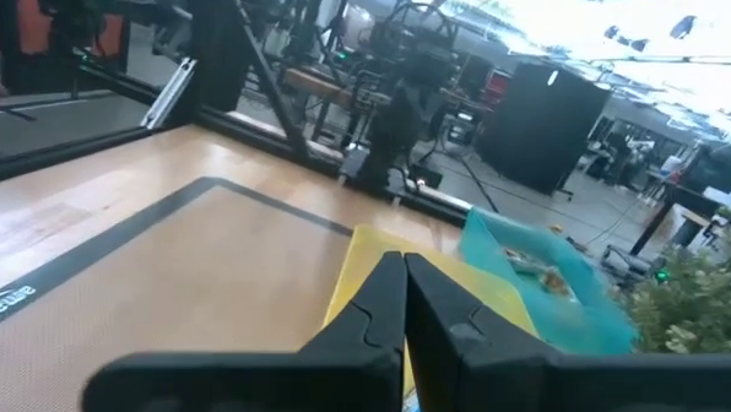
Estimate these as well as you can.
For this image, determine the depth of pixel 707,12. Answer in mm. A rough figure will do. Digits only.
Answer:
4390
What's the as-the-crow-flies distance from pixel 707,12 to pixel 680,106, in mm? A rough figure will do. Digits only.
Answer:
1029
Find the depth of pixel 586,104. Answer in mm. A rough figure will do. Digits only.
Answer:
4748
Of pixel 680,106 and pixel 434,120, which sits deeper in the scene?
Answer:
pixel 680,106
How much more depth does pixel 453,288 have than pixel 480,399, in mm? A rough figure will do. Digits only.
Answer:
27
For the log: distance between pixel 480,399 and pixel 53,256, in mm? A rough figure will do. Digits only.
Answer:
381
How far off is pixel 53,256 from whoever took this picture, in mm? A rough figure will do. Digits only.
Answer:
321
